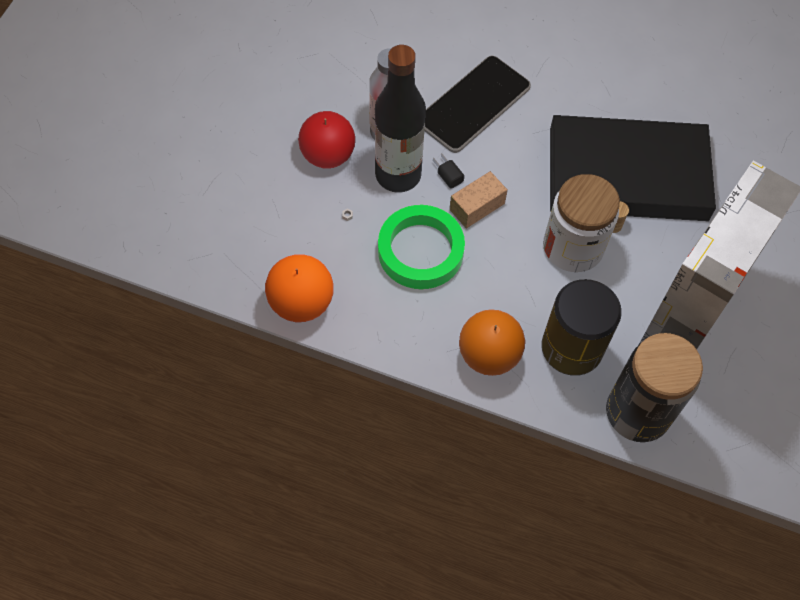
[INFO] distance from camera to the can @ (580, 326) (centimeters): 113
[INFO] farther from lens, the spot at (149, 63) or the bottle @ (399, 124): spot at (149, 63)
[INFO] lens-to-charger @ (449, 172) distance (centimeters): 132
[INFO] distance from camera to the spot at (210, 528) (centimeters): 191
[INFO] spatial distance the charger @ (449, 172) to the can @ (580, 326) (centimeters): 30
